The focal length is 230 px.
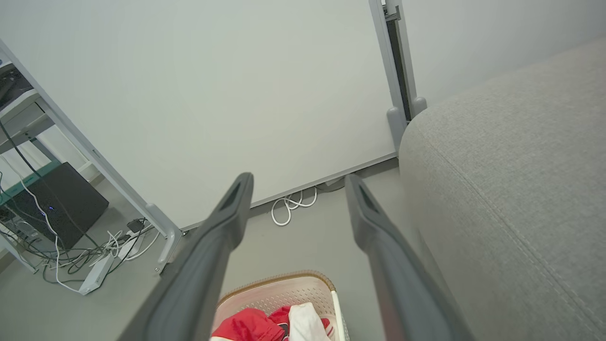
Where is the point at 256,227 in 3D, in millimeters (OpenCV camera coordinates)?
(-174, 227, 897)

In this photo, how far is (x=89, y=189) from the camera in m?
1.81

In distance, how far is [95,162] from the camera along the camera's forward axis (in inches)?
30.24

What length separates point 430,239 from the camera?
396 millimetres

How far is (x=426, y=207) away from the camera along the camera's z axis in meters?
0.36

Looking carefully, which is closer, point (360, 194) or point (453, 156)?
point (360, 194)

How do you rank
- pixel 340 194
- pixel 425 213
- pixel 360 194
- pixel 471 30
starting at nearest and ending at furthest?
pixel 360 194 < pixel 425 213 < pixel 471 30 < pixel 340 194

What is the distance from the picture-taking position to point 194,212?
3.021 feet

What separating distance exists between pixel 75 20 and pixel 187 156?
0.46 m

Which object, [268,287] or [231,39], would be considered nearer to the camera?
[268,287]

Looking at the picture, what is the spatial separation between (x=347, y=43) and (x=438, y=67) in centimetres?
27.6

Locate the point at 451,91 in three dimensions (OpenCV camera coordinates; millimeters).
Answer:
(458, -237, 687)

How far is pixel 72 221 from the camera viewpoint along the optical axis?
1.52 metres

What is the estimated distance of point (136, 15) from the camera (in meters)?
0.56

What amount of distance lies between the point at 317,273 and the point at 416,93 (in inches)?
23.31

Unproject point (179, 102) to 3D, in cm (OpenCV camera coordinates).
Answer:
(-36.6, -20.1, 68.6)

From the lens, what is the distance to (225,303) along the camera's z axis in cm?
49.6

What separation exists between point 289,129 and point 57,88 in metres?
0.71

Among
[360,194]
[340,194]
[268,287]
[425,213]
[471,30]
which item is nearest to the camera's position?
[360,194]

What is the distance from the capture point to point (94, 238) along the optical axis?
1492mm

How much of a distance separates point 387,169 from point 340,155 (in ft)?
0.69

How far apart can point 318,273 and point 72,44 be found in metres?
0.87
